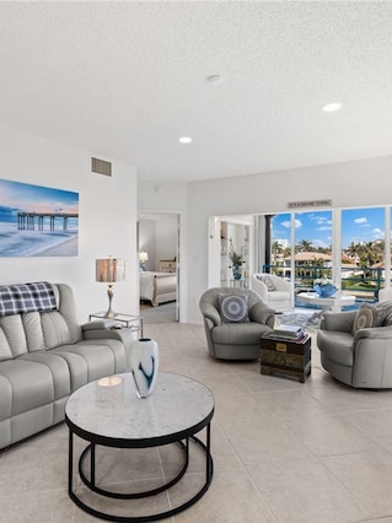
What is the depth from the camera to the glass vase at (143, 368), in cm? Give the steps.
Edge pixels: (143, 337), (143, 398)
Actual size parallel to the image plane ~ 37.9 cm
Apparent size = 398 - 337 = 61 px
Focal length ~ 350 px
Distance from the camera = focal length * actual size / apparent size = 350 * 37.9 / 61 = 217.5 cm
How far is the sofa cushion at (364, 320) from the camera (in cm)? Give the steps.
Edge pixels: (372, 305), (353, 334)
Actual size parallel to the image plane ~ 37.2 cm
Apparent size = sqrt((372 - 353)**2 + (334 - 305)**2) = 35 px
Distance from the camera = focal length * actual size / apparent size = 350 * 37.2 / 35 = 372.0 cm
